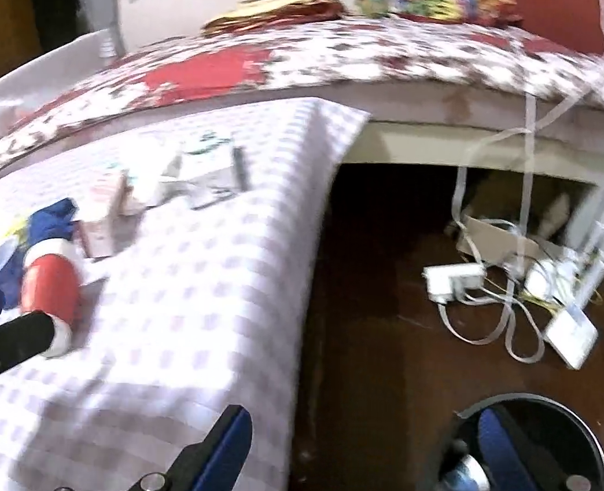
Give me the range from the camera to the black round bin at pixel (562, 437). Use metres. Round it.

about 0.32 metres

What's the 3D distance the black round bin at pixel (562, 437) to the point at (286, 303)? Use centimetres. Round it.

about 40 centimetres

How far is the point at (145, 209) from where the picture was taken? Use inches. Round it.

about 16 inches

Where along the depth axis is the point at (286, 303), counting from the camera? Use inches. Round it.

about 12 inches

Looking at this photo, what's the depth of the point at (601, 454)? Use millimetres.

about 250 millimetres

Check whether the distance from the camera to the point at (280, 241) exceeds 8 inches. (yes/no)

yes

